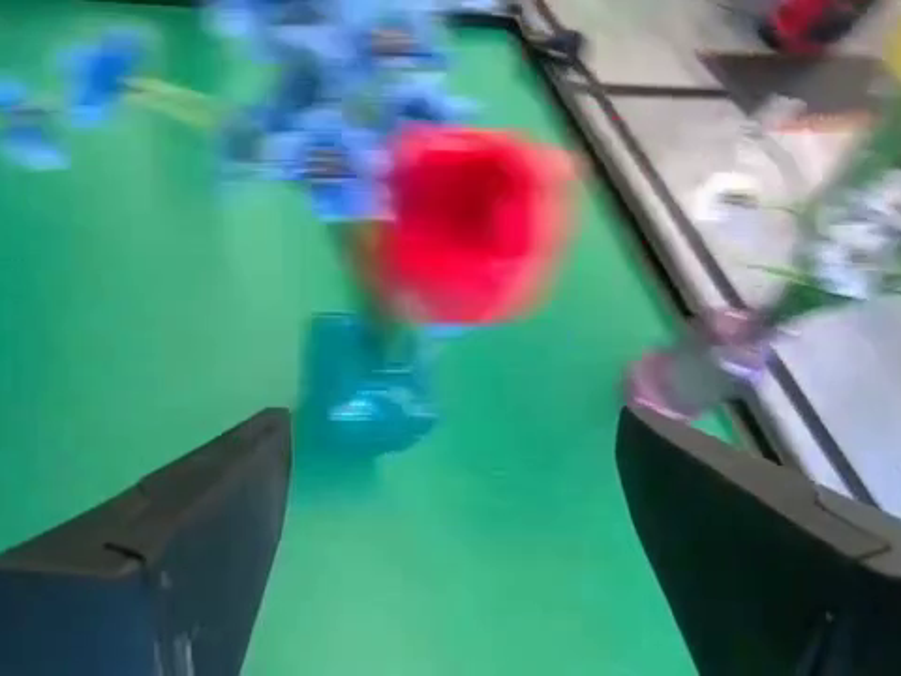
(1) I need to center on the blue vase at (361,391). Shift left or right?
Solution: Left.
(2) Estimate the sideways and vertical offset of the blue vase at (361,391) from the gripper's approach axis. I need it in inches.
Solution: Left by 1.3 inches, down by 3.4 inches.
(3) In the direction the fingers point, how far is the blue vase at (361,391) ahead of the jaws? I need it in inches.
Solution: 7.8 inches.
